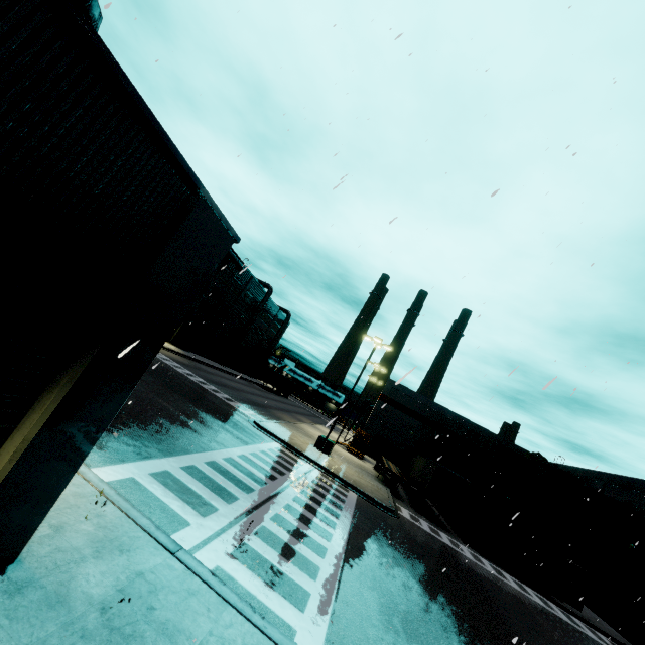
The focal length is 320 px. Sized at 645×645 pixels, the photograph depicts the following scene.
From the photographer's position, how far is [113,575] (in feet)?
14.7

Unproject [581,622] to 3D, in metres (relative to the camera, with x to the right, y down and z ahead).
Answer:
(15.83, 18.36, 19.75)

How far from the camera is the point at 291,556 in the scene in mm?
8203

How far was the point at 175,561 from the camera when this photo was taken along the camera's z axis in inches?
212

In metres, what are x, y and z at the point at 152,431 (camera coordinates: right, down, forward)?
(-5.77, 3.72, 10.96)

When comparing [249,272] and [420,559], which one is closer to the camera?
[420,559]

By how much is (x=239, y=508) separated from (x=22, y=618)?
617cm

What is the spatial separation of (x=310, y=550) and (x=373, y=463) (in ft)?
107

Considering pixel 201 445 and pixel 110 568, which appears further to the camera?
pixel 201 445

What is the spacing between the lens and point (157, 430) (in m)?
11.3

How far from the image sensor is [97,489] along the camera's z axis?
19.8 ft

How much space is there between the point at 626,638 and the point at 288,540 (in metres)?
29.4

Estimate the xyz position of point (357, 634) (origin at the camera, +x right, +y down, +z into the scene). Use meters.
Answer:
(0.72, 6.47, 6.69)

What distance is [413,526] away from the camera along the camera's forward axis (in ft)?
63.5

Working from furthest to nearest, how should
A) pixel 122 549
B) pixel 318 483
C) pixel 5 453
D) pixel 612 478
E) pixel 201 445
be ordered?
pixel 612 478
pixel 318 483
pixel 201 445
pixel 122 549
pixel 5 453

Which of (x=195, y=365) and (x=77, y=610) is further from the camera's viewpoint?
(x=195, y=365)

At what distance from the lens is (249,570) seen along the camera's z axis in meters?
6.72

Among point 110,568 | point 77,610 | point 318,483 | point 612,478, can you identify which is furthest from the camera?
point 612,478

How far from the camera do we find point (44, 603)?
3.66 meters

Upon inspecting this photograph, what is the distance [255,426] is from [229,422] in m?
3.07

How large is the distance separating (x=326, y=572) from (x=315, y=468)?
11664 mm

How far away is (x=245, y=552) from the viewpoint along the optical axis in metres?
7.09

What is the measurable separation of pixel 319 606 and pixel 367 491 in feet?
47.2
